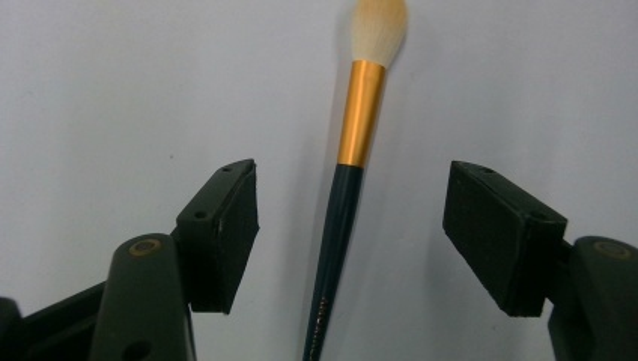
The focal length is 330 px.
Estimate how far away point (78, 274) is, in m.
0.165
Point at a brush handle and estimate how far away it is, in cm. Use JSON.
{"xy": [348, 173], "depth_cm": 14.4}
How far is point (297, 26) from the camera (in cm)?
15.7
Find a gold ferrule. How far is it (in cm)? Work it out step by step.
Location: (366, 72)
Endpoints: (353, 164), (370, 62)
Apparent size = sqrt((370 - 353)^2 + (164 - 62)^2) = 103 px
Real size ≈ 4.5 cm
Distance = focal length * real size / apparent size = 330 * 4.5 / 103 = 14.4 cm
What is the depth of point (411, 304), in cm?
15.6
